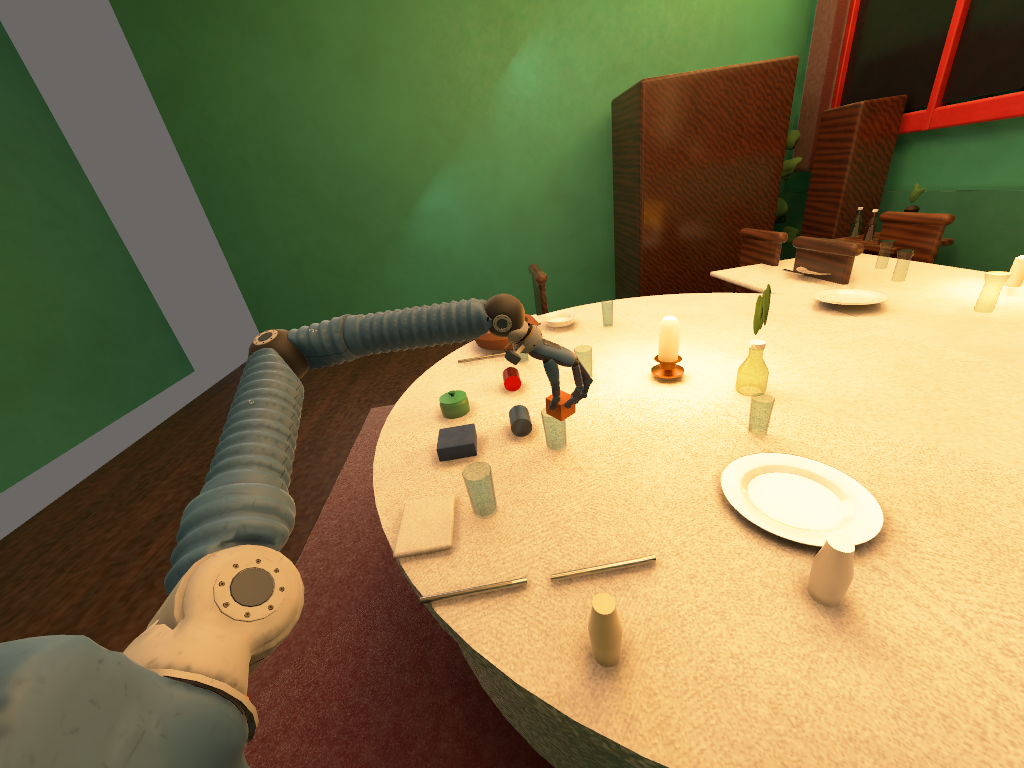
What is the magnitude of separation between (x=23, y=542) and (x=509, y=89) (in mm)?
4903

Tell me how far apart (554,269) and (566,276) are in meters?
0.163

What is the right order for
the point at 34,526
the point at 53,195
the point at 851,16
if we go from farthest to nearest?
the point at 53,195
the point at 851,16
the point at 34,526

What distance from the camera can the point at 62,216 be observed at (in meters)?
3.677

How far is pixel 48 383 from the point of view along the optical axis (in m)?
3.342

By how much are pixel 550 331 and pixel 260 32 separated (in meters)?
3.756

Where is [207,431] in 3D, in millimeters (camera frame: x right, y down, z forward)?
(-2634, 411, 3362)

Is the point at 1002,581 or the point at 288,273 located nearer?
the point at 1002,581

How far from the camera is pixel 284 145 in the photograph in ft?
12.012

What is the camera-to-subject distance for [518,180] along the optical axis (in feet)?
12.994

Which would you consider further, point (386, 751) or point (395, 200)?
point (395, 200)

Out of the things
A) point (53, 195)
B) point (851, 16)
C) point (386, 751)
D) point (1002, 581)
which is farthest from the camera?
point (53, 195)

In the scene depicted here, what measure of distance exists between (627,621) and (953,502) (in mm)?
769

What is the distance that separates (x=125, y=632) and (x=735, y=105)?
4.980 meters

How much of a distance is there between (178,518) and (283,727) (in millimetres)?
1692

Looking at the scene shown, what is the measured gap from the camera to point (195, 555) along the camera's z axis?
44.4 centimetres

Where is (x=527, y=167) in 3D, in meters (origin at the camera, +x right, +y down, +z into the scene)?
(0.156, -2.182, 3.917)

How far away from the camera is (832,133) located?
9.979 feet

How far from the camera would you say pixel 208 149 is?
362.3 centimetres

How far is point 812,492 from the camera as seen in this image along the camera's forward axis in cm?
90.5

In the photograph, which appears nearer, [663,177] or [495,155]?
[663,177]

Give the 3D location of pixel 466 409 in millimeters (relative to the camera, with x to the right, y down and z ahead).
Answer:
(-171, 96, 1461)

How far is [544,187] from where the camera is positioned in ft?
13.154
